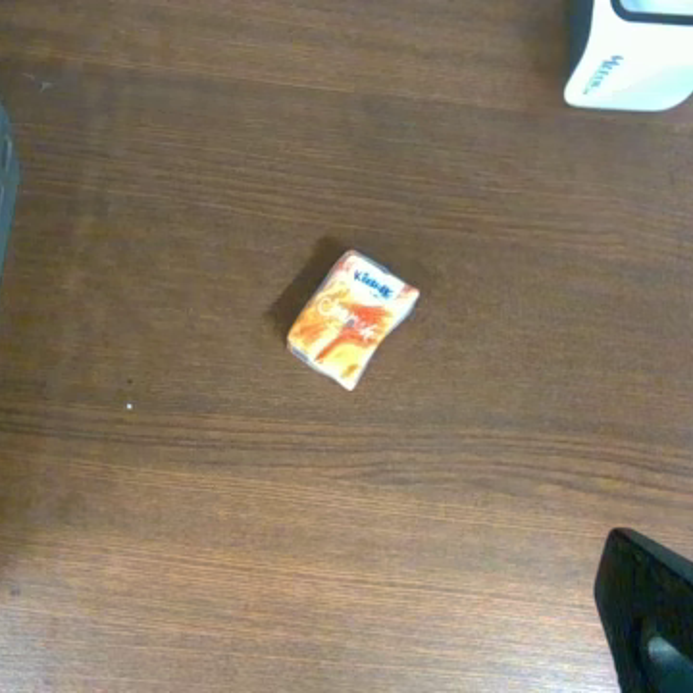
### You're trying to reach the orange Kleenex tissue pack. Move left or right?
right

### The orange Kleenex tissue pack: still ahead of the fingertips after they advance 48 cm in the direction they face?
no

